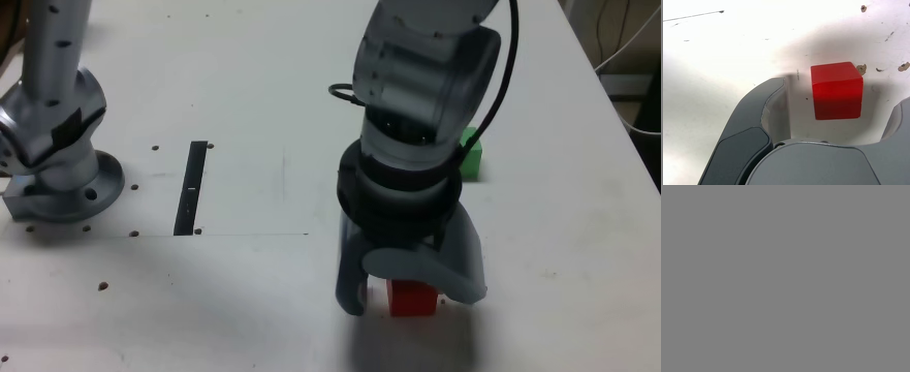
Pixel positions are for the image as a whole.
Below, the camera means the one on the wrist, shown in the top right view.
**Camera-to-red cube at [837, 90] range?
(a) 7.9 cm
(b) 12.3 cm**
(b)

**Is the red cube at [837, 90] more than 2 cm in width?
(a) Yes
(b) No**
(a)

